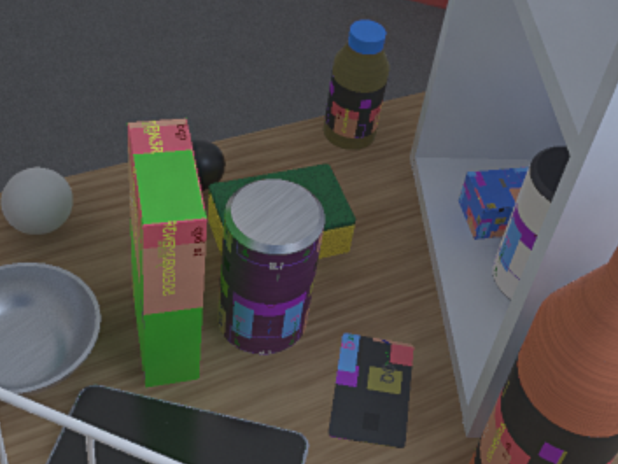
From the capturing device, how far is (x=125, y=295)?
2.420 ft

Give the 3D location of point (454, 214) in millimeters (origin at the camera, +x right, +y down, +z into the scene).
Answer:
(122, -15, 803)

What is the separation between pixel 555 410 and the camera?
518mm

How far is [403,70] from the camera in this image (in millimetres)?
2311

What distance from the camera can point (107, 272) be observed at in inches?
29.51

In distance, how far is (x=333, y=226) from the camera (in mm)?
750

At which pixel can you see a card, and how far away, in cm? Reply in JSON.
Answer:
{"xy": [372, 391], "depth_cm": 70.3}

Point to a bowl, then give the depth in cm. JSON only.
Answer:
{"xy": [18, 328], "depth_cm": 70.6}

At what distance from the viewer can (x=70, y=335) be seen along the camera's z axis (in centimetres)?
70.3

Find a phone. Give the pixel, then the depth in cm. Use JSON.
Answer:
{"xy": [184, 440], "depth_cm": 65.7}

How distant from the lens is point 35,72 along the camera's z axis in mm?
2168

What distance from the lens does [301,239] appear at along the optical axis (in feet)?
2.064

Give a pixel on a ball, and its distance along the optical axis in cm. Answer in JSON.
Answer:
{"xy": [37, 200], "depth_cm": 73.0}

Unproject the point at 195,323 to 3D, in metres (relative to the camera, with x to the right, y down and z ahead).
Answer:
(-0.073, 0.058, 0.644)
